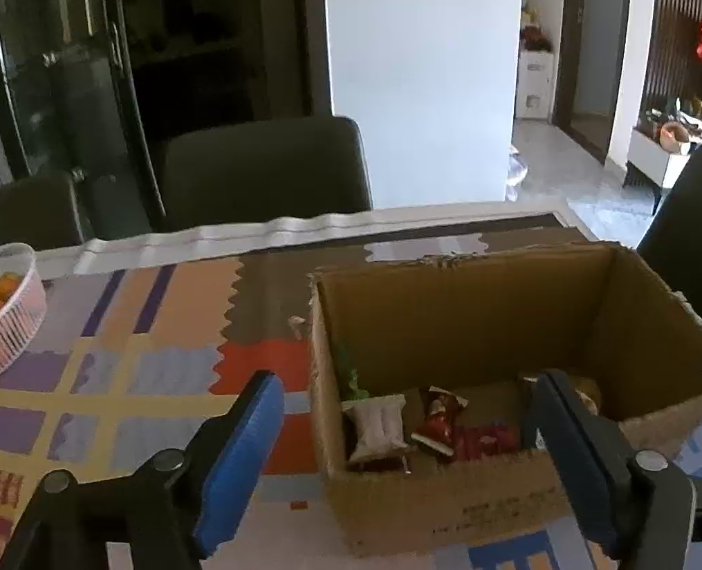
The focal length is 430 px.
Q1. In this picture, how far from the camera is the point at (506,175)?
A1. approx. 1404 millimetres

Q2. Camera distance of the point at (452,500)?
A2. approx. 185 millimetres

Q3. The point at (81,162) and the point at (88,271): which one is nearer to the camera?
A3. the point at (88,271)

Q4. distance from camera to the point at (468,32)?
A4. approx. 1085 millimetres

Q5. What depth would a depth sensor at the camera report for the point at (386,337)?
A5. approx. 308 millimetres

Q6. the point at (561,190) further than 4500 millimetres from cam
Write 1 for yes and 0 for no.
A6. 0

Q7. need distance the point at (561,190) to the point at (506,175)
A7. approx. 1000 millimetres

